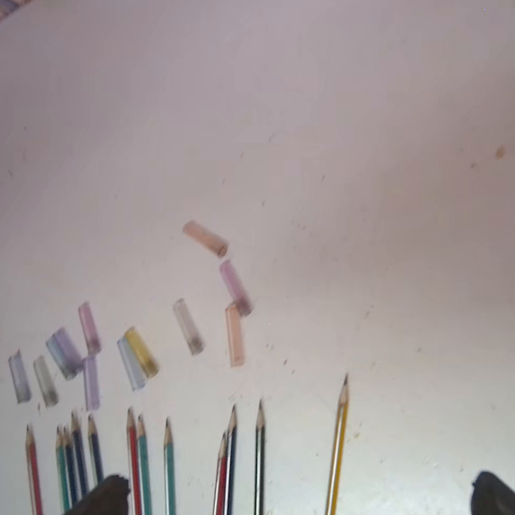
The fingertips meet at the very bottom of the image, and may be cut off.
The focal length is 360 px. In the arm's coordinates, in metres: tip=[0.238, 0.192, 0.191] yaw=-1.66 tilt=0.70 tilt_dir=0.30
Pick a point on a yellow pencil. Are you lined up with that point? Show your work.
Yellow pencil: at (333, 486)
Where the gripper would land if lowered vertically: (377, 408)
Gap right in the image ≈ -0.034 m
Gap up in the image ≈ -0.054 m
Image right, in the arm's axes = (cos(yaw), sin(yaw)) = (cos(-1.66), sin(-1.66)) = (-0.089, -0.996)
Image up, in the arm's axes = (-sin(yaw), cos(yaw)) = (0.996, -0.089)
Move = gap right × image right + gap up × image up = -0.034 × (-0.089, -0.996) + (-0.054) × (0.996, -0.089) = (-0.051, 0.039) m
Goal = tip + move = (0.238, 0.192) + (-0.051, 0.039) = (0.187, 0.231) m
Length of the move = √((-0.051)² + 0.039²) = 0.064 m
Lined up (within 0.02 m)? 0.064 ≥ 0.02, so no
